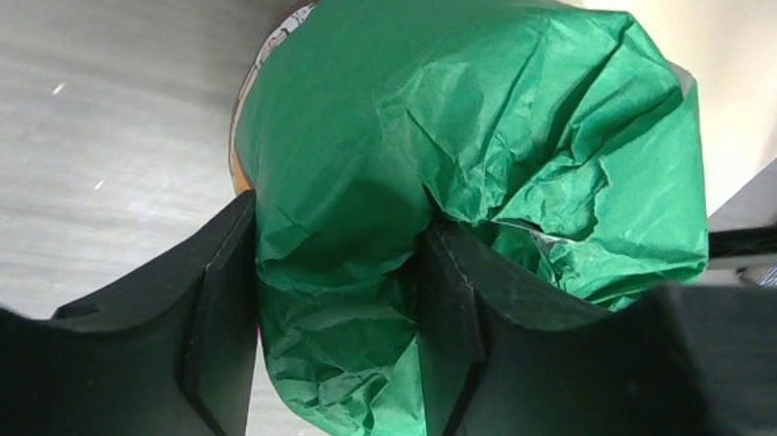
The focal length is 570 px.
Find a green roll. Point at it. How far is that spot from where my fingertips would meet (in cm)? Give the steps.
Where the fingertips would meet: pixel (333, 205), depth: about 14.9 cm
Green roll: pixel (467, 101), depth: about 11.5 cm
Ahead = object depth - fingertip depth = 11.5 - 14.9 = -3.4 cm
Right of the fingertips: about 2.8 cm
Down from the fingertips: about -2.5 cm
Straight-line distance = sqrt(ahead^2 + right^2 + down^2) = sqrt((-3.4)^2 + 2.8^2 + (-2.5)^2) = 5.1 cm
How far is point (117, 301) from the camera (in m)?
0.076
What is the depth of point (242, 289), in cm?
10.5
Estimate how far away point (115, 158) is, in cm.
24.9
